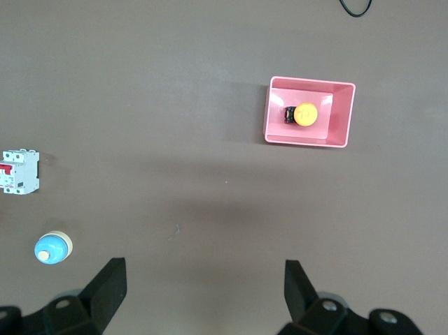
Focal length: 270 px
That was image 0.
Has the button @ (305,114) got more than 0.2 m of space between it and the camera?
yep
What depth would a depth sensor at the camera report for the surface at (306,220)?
Looks like 0.566 m.
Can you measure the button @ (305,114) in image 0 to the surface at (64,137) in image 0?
The distance is about 0.450 m.
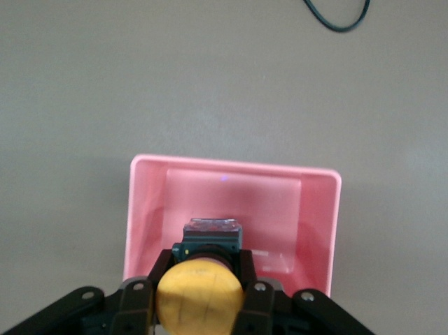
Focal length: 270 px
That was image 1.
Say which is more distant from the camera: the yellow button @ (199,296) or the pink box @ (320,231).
The pink box is further.
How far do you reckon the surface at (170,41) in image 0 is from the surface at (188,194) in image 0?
They're about 0.293 m apart.
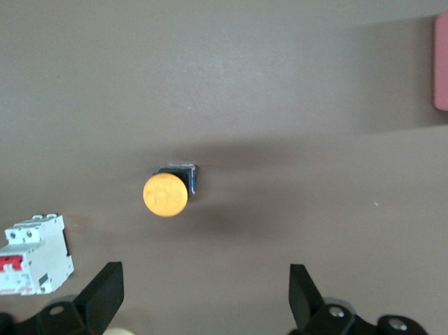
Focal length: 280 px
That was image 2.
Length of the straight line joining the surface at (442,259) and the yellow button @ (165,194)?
Somewhere around 0.335 m.
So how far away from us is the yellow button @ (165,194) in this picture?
Maybe 0.248 m.
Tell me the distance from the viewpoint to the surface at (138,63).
0.302 m.
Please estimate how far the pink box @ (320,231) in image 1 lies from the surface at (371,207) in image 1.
I'd say 0.080 m.
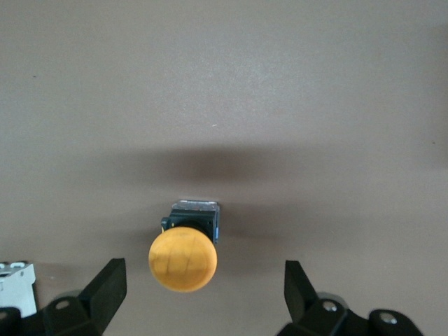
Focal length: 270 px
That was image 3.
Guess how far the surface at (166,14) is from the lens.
0.206 m from the camera.
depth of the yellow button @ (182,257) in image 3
Maybe 0.151 m.
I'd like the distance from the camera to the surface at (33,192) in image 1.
The camera is 0.258 m from the surface at (33,192) in image 1.
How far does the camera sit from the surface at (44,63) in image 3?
The camera is 0.211 m from the surface at (44,63) in image 3.
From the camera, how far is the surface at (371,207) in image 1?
The camera is 0.258 m from the surface at (371,207) in image 1.
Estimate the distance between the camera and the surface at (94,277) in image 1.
Estimated at 0.259 m.
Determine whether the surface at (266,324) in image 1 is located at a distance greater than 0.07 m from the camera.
yep
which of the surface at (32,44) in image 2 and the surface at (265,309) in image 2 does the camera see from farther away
That's the surface at (265,309) in image 2.
